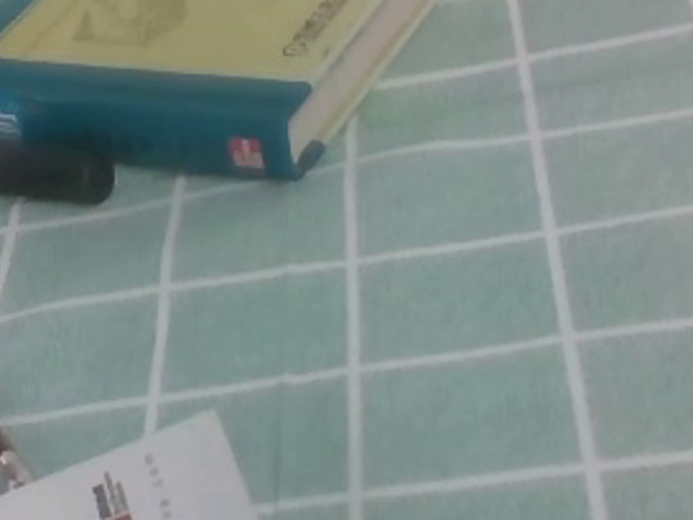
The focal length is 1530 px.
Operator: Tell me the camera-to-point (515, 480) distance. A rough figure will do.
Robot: 0.30m
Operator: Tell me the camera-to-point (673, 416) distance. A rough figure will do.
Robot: 0.31m
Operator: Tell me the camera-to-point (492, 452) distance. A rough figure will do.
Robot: 0.31m
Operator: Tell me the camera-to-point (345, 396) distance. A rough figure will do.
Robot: 0.33m
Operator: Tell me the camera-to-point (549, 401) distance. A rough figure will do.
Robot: 0.32m
